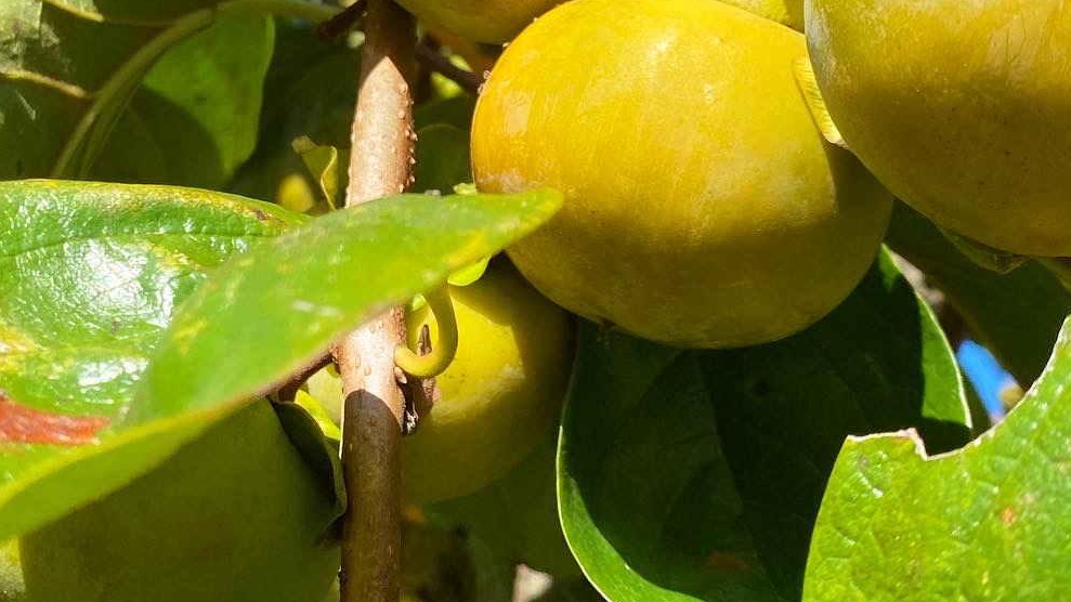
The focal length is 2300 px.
1. how far away is the green leaf located at x=739, y=470 from the green persimmon located at x=675, y=170
approx. 6.6 cm
2. Checking: how far is the green leaf located at x=739, y=470 from my camera right now?
approx. 35.6 cm
3. Depth of the green persimmon located at x=675, y=170 from the viewer?
approx. 31.4 cm
4. Tell me how far into the scene the spot at pixel x=585, y=144 sits, measured from the camera.
approx. 31.9 cm
5. From where this photo was taken, how far away is the spot at pixel x=895, y=585?
approx. 28.1 cm
6. Roughly how far is the spot at pixel x=1016, y=207 from the spot at pixel x=750, y=297 in the actual scene?
approx. 4.5 cm
7. Estimate the camera's range to the spot at pixel x=1016, y=207.
approx. 29.5 cm
